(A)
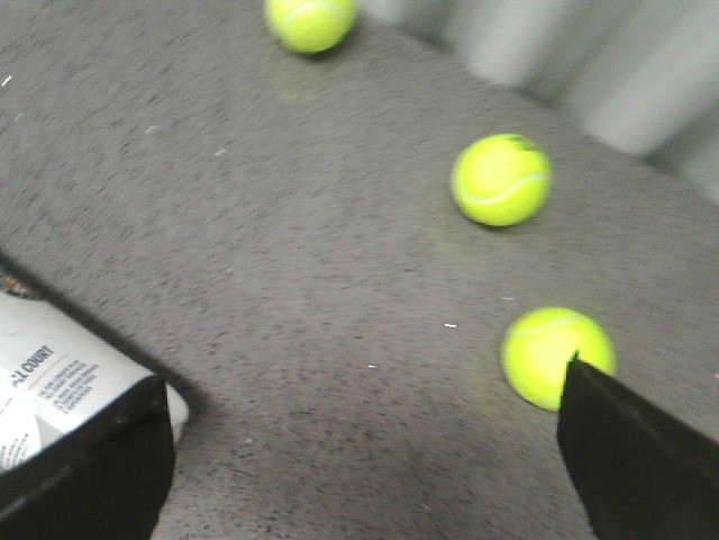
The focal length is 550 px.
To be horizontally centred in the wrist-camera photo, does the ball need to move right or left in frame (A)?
left
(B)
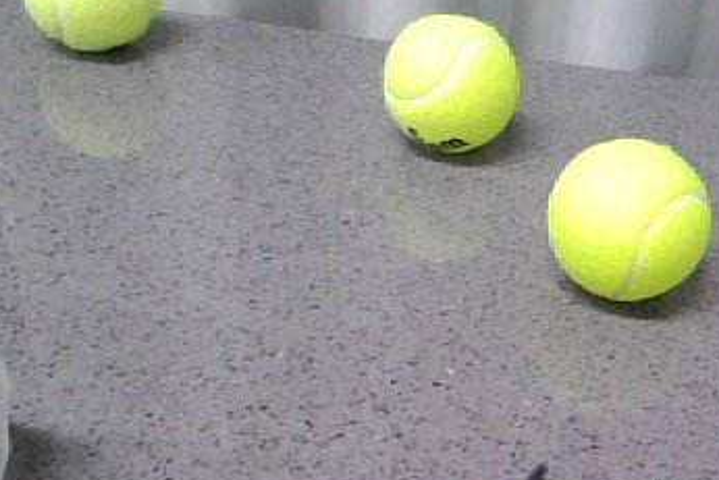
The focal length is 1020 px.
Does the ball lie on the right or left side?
right
